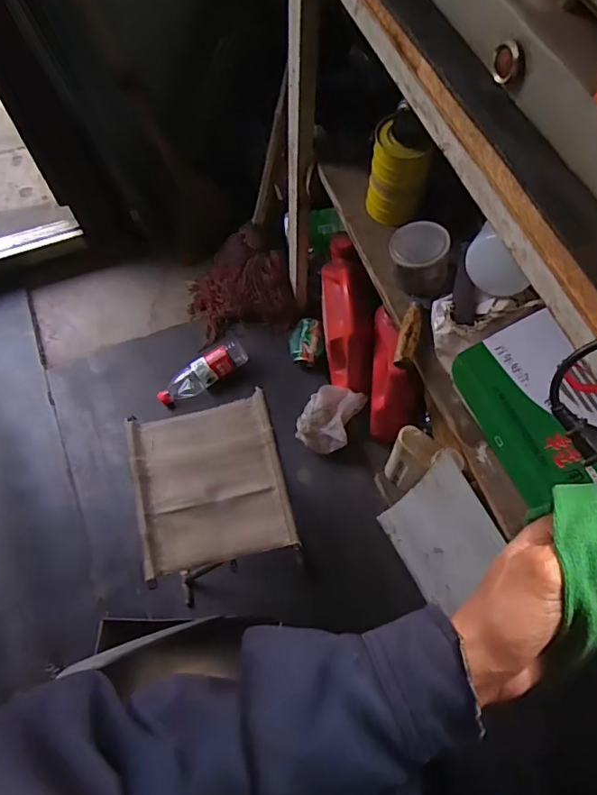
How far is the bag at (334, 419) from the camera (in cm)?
115.2
